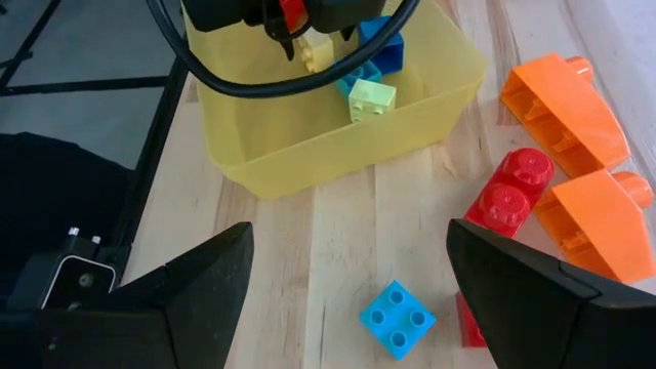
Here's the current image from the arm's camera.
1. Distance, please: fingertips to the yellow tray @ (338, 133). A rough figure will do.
11 cm
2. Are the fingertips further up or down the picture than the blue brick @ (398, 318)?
up
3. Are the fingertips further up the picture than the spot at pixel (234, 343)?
yes
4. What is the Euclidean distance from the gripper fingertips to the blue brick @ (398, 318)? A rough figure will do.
10 cm
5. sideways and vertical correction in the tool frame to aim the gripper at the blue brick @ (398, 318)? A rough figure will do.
right by 3 cm; down by 8 cm
